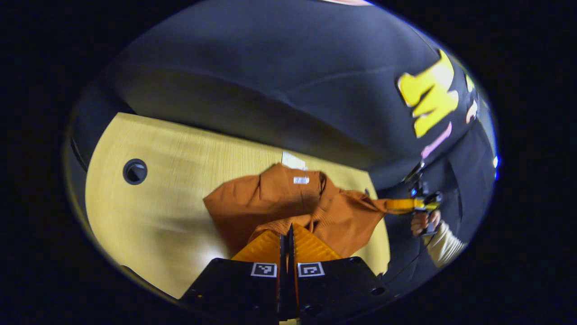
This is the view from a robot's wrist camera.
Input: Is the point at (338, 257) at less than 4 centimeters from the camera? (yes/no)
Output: No.
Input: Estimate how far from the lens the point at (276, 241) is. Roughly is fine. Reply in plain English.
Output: Around 10 centimeters.
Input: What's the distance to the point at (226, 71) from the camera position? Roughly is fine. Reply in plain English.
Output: Roughly 14 centimeters from the viewpoint.
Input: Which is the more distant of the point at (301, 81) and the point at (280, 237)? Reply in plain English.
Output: That would be the point at (301, 81).
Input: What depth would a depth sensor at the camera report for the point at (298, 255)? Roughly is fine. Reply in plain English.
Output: Maybe 8 centimeters.
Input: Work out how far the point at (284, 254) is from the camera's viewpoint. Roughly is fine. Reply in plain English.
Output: Approximately 8 centimeters.
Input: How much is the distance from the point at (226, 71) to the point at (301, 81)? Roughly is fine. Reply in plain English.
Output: Close to 11 centimeters.
